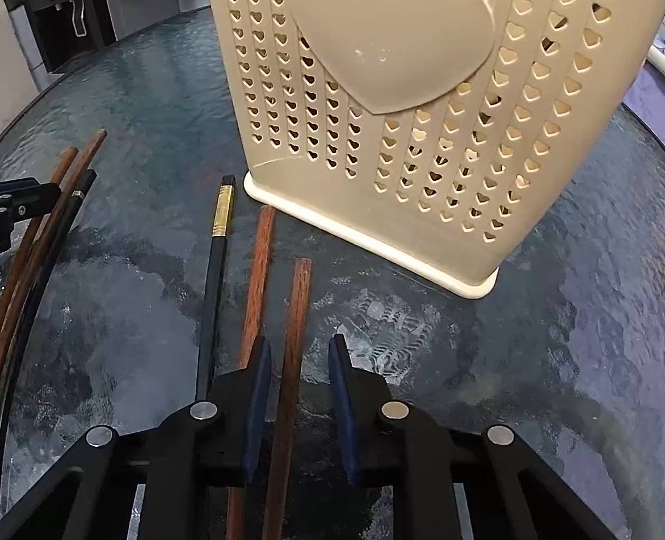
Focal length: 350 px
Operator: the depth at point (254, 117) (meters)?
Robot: approximately 0.128 m
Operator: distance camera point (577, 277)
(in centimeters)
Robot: approximately 16.0 cm
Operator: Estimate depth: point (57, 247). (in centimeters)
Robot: approximately 14.7 cm
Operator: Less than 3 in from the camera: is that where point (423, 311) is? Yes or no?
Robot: no
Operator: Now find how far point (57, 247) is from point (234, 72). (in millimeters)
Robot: approximately 135 mm
